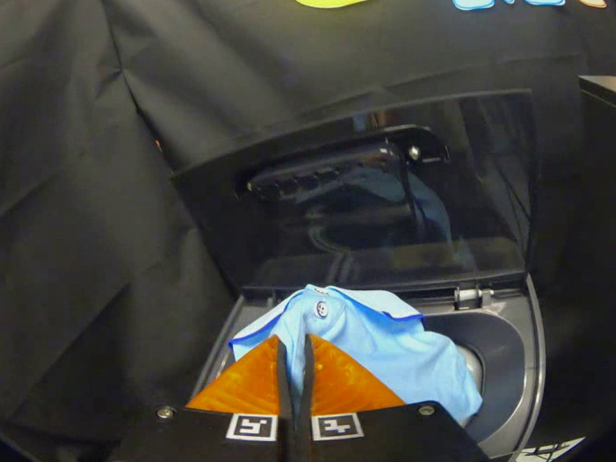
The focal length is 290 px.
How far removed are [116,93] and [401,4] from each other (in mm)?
769

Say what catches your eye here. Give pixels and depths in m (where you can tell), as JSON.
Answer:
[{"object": "light blue polo shirt", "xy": [383, 347]}, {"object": "raised lid", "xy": [366, 194], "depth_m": 0.258}]

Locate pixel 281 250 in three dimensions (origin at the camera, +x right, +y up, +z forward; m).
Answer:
(-0.030, -0.026, 0.338)

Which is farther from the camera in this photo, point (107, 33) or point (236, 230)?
point (107, 33)

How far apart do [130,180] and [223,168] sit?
48.5cm

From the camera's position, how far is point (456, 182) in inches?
8.82

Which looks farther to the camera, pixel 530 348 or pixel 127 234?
pixel 127 234

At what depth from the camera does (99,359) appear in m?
0.48

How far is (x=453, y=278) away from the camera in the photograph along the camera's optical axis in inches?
10.91

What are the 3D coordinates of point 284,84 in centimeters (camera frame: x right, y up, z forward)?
(-5.7, 41.6, 64.8)

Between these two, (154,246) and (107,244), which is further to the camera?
(154,246)

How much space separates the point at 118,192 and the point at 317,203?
0.56 m

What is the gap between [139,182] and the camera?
2.071ft

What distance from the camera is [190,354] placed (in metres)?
0.68

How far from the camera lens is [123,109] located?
58.3 cm

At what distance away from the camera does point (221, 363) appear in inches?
12.58

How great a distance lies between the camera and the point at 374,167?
0.24 meters

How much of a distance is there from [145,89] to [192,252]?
1.697 ft
